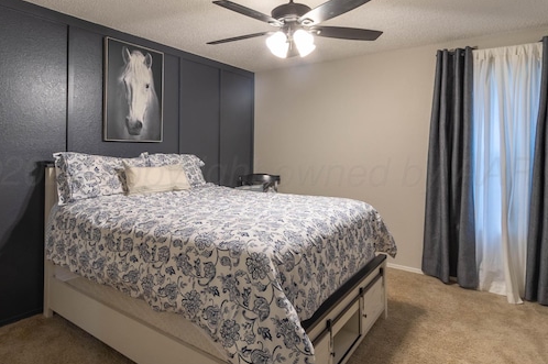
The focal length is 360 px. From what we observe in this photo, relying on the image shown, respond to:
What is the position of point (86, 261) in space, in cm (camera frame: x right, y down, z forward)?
(-115, 48, 211)

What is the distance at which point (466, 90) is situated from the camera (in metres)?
3.38

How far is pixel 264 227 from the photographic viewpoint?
183 cm

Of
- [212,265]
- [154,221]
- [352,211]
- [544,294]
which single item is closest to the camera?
[212,265]

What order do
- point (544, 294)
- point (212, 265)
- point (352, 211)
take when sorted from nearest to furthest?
point (212, 265) < point (352, 211) < point (544, 294)

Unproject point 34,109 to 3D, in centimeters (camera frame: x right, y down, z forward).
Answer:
(-182, -55, 258)

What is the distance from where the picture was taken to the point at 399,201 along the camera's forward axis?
393 cm

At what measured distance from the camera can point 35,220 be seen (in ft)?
8.63

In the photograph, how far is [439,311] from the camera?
2880mm

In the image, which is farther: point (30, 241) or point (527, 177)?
point (527, 177)

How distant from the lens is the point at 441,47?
358 cm

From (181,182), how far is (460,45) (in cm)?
295

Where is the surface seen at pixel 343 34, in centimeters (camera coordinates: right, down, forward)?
(46, -97, 235)

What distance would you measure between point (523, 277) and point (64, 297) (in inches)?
147

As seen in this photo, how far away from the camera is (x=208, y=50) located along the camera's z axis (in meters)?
3.79

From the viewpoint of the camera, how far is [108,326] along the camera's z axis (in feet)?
6.87

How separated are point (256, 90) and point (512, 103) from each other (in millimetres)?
2917

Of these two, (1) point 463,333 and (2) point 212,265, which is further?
(1) point 463,333

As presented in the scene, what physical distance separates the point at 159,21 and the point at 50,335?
8.32 ft

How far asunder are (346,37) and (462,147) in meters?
1.78

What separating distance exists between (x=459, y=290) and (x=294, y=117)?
103 inches

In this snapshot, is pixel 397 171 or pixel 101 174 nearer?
pixel 101 174

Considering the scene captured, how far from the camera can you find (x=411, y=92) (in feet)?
12.4
